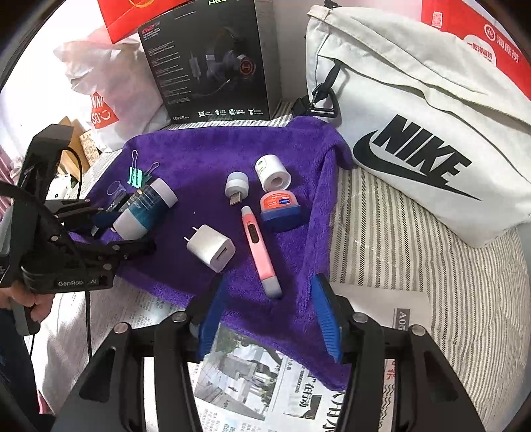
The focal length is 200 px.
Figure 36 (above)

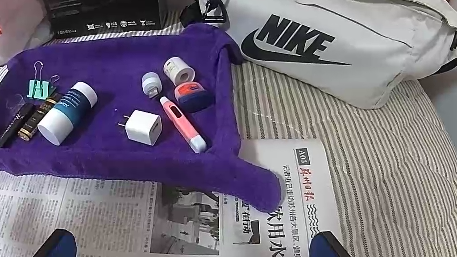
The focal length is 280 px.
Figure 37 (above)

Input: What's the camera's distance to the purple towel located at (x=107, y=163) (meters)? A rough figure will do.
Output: 0.25
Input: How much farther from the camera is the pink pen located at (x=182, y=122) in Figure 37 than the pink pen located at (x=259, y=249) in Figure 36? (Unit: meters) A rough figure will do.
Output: 0.13
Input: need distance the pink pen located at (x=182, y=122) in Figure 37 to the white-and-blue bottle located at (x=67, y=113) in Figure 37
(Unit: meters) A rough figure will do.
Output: 0.13
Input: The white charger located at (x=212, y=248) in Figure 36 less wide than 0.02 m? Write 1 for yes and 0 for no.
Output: 0
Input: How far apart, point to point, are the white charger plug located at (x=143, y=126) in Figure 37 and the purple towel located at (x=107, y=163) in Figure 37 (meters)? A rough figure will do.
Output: 0.05
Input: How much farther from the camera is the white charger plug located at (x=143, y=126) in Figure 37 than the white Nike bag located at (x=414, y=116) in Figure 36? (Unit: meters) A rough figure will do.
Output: 0.15
